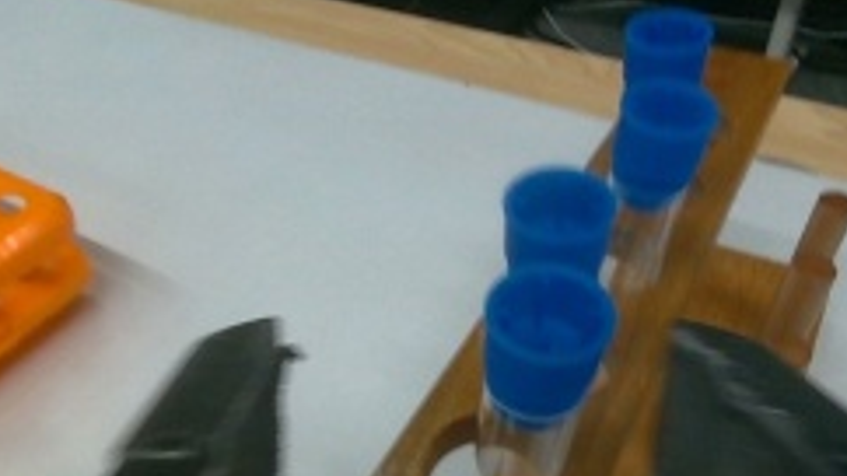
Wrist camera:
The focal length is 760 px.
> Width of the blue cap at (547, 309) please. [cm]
1.5 centimetres
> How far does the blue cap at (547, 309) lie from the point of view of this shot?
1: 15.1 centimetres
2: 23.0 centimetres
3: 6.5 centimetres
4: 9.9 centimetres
4
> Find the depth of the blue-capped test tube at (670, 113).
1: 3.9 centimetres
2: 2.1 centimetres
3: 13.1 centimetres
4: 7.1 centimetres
3
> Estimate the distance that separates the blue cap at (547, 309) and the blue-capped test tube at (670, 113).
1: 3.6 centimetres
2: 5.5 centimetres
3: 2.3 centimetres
2
